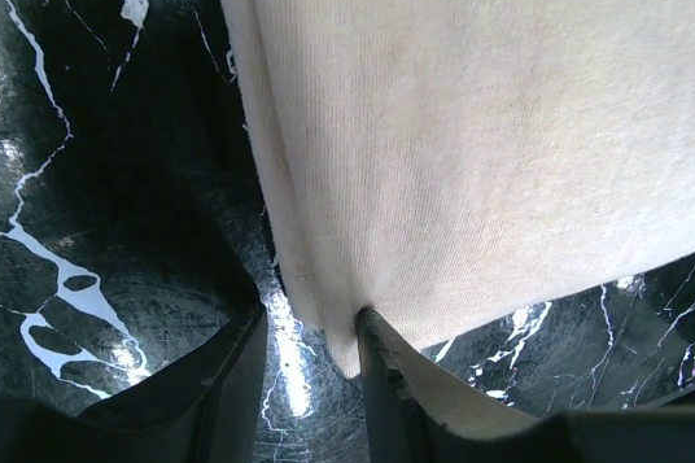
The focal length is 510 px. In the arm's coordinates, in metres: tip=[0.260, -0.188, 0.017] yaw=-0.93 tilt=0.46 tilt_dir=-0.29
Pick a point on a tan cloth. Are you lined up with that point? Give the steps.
Tan cloth: at (489, 121)
Going straight down, the gripper lands at: (309, 320)
Gap right in the picture ≈ 0.043 m
Gap up in the picture ≈ 0.059 m
Picture right, in the arm's axes = (cos(yaw), sin(yaw)) = (cos(-0.93), sin(-0.93)) = (0.598, -0.802)
Picture up, in the arm's axes = (-sin(yaw), cos(yaw)) = (0.802, 0.598)
Move = gap right * picture right + gap up * picture up = 0.043 * (0.598, -0.802) + 0.059 * (0.802, 0.598) = (0.073, 0.001) m
Goal = tip + move = (0.260, -0.188) + (0.073, 0.001) = (0.333, -0.187) m
Distance to move = sqrt(0.073^2 + 0.001^2) = 0.073 m
Lined up (within 0.02 m)? 0.073 >= 0.02, so no
